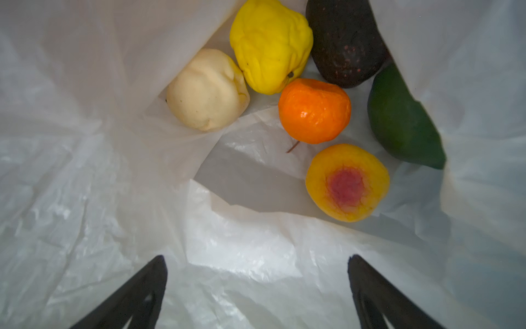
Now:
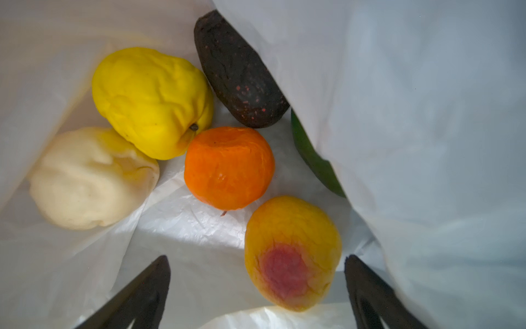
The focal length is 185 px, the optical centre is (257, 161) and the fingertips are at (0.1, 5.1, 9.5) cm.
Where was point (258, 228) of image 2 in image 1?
[330, 156]
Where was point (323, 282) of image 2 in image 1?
[370, 204]
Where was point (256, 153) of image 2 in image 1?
[345, 102]
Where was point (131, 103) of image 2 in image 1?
[267, 39]
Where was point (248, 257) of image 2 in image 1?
[316, 175]
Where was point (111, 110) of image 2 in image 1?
[243, 41]
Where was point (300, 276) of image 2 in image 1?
[357, 193]
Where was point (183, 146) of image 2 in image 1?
[282, 86]
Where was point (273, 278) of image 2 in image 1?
[336, 189]
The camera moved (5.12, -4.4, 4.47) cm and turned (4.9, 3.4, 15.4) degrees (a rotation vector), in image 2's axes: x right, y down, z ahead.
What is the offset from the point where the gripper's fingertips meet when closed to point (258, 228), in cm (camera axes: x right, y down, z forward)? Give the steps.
In image 1: (330, 156)
Lens distortion: small
Without the rotation = (330, 156) rotated by (-4.9, -3.4, -15.4) degrees = (316, 154)
Disparity in y = 154 - 228 = -74 px
Pixels from centre = 154 - 161 = -7 px
Depth = (focal length × move down - pixels from centre × move ahead) / disparity = (185 × (-4.4) - (-7) × 4.47) / (-74) = (-814 - (-31.29)) / (-74) = -782.71 / (-74) = 10.6 cm
Right of the camera ≈ 0.0 cm
Down from the camera ≈ 3.6 cm
Offset = (right, down, depth) - fingertips = (0.0, 3.6, 10.6) - (0.1, 5.1, 9.5) = (-0.1, -1.5, 1.1) cm
If I closed now, would that point be between the fingertips? no
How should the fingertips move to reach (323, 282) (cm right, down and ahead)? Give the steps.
In image 1: (370, 204)
Lens distortion: small
Without the rotation = (370, 204) rotated by (-4.9, -3.4, -15.4) degrees = (366, 189)
Disparity in y = 189 - 282 = -93 px
Pixels from centre = 189 - 161 = 28 px
Depth = (focal length × move down - pixels from centre × move ahead) / disparity = (185 × (-4.4) - 28 × 4.47) / (-93) = (-814 - 125.16) / (-93) = -939.16 / (-93) = 10.1 cm
Right of the camera ≈ 3.6 cm
Down from the camera ≈ 6.2 cm
Offset = (right, down, depth) - fingertips = (3.6, 6.2, 10.1) - (0.1, 5.1, 9.5) = (3.5, 1.1, 0.6) cm
If I closed now, would that point be between the fingertips? maybe
